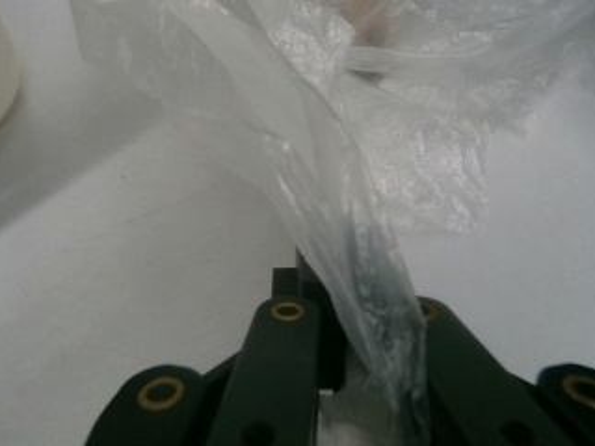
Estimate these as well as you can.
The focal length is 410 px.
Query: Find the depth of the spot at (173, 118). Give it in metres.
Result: Approximately 0.124 m.
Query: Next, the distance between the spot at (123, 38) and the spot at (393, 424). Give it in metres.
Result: Approximately 0.123 m.
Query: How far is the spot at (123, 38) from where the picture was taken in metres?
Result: Approximately 0.118 m.
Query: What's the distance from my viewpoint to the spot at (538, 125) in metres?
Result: Approximately 0.166 m.
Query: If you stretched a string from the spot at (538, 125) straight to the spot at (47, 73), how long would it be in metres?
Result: Approximately 0.188 m.
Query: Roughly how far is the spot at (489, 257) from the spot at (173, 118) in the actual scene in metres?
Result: Approximately 0.111 m.
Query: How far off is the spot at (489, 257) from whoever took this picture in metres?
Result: Approximately 0.133 m.
